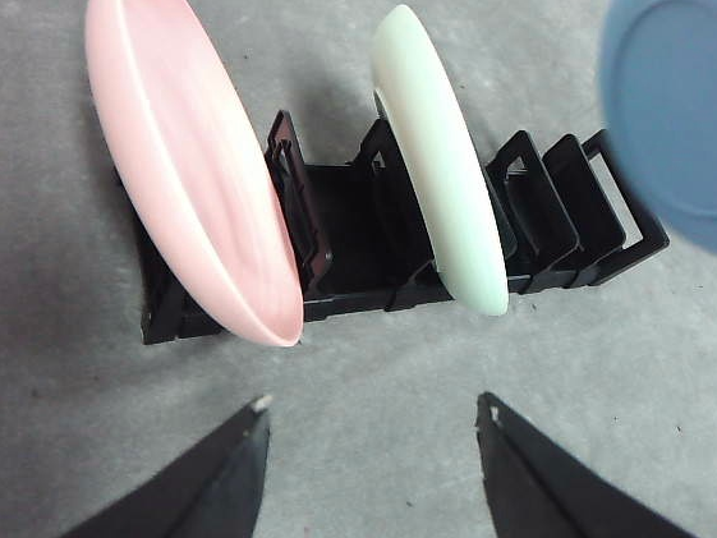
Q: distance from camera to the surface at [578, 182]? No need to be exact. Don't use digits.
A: Forty-nine centimetres.
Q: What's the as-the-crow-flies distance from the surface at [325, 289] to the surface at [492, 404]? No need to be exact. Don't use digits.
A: Twenty-six centimetres.
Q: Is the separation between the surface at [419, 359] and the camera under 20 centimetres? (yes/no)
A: No.
